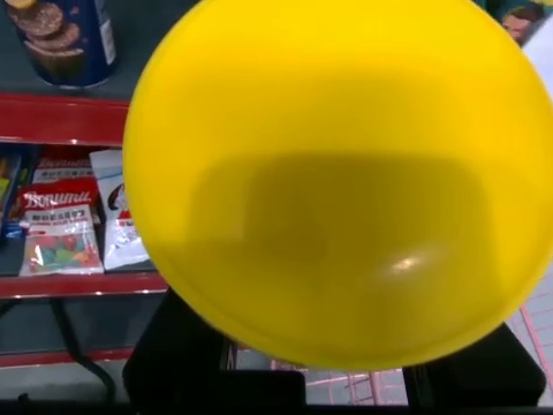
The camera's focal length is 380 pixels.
Of the spot at pixel [108, 233] and the spot at pixel [60, 54], the more remote from the camera is the spot at pixel [108, 233].
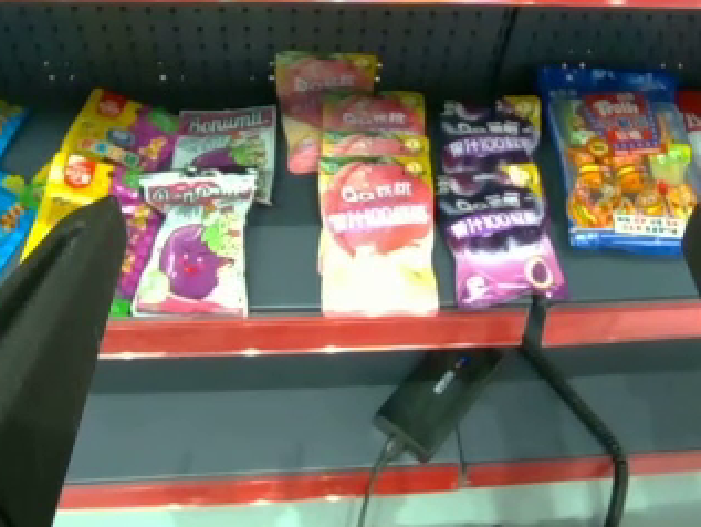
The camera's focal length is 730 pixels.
Of the spot at pixel [682, 483] and the spot at pixel [637, 120], the more remote from the camera is the spot at pixel [682, 483].
